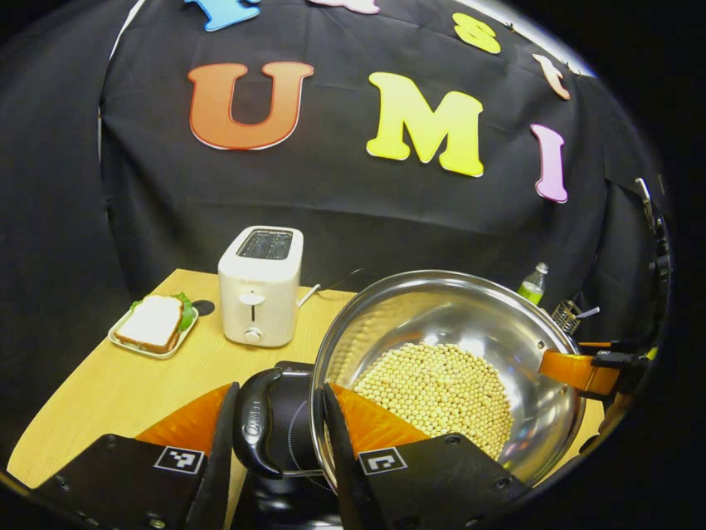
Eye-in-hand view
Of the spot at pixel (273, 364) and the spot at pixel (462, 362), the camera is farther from the spot at pixel (273, 364).
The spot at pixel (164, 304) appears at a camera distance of 34.6 centimeters.
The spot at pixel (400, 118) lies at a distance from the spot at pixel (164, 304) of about 69.1 centimeters.
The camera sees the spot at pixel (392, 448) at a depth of 7.2 centimeters.
